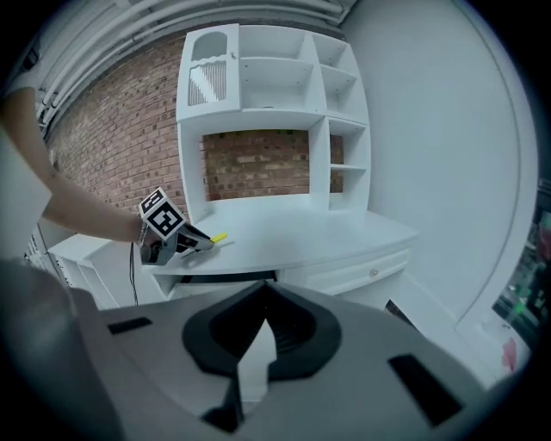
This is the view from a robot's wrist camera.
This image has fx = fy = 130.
Going straight from the surface at column 286, row 269 to the surface at column 213, row 181 covers 763 millimetres.
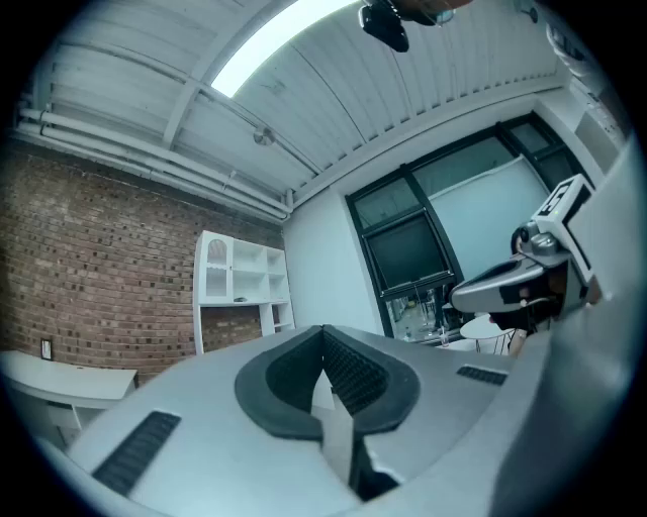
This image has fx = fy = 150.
Going straight from the surface at column 263, row 250 to the surface at column 254, row 125 covers 1397 millimetres.
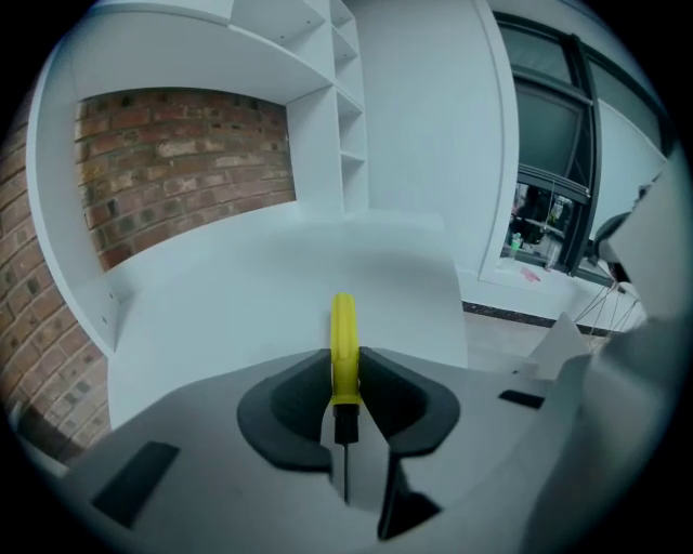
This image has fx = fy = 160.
Going straight from the surface at column 337, row 159 to the surface at column 351, row 365 covers 608 millimetres.
